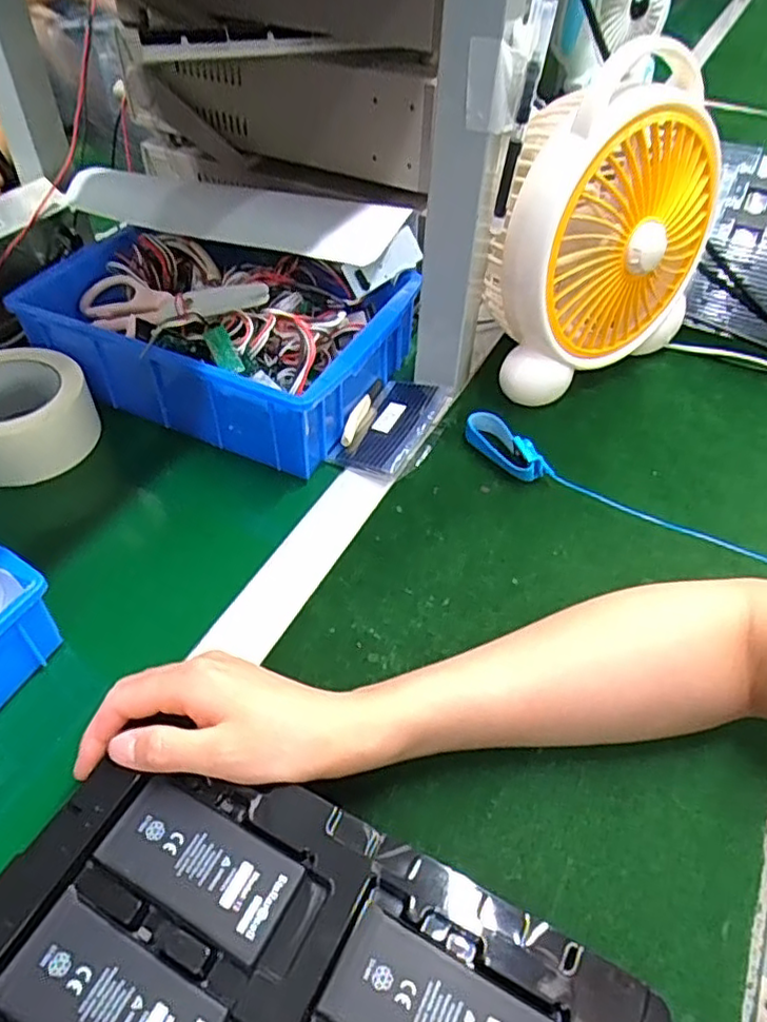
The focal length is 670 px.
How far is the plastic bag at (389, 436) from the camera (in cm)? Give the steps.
Edge pixels: (427, 384), (358, 473)
True size: about 9.4 cm
Size in pixels = sqrt((427 - 358)^2 + (473 - 384)^2) = 113 px
Distance from the camera = focal length * true size / size in pixels = 670 * 9.4 / 113 = 55.7 cm
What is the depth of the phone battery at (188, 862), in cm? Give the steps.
Edge pixels: (125, 812), (279, 921)
True size: about 8.6 cm
Size in pixels = sqrt((279 - 125)^2 + (921 - 812)^2) = 189 px
Distance from the camera = focal length * true size / size in pixels = 670 * 8.6 / 189 = 30.5 cm
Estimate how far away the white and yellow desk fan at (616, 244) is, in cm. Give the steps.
Edge pixels: (663, 34), (549, 405)
True size: about 32.3 cm
Size in pixels = sqrt((663 - 549)^2 + (405 - 34)^2) = 388 px
Distance from the camera = focal length * true size / size in pixels = 670 * 32.3 / 388 = 55.8 cm
